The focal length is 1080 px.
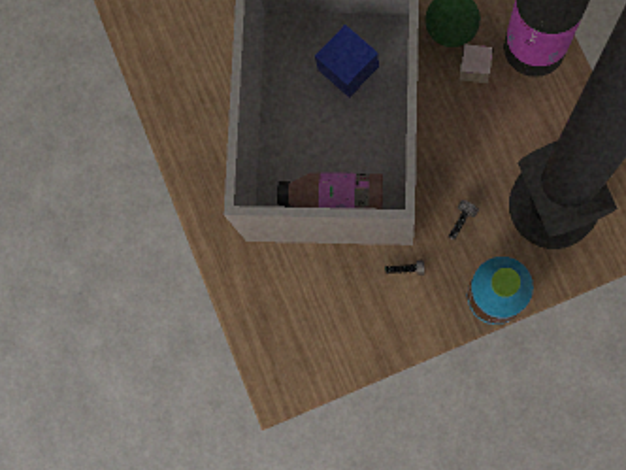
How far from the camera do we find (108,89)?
204.6 cm

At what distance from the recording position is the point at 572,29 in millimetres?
1169

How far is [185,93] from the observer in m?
1.34

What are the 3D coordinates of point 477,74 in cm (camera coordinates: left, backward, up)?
(-19.8, -128.6, 19.2)

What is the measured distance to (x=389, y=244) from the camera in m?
1.29

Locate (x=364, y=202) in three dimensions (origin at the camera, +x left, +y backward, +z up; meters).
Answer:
(-0.060, -1.250, 0.037)

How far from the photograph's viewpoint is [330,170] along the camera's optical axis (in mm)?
1309

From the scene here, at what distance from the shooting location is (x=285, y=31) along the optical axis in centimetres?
134.3

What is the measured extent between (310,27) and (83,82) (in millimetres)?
832

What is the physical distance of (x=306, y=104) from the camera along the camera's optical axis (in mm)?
1325

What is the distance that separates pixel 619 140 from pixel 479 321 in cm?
45.4

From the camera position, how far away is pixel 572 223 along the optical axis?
1.14 m

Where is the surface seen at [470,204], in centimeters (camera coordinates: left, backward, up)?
(-18.5, -126.8, 3.6)

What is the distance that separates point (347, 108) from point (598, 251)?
1.135 ft

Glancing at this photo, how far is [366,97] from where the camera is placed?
1.32 metres
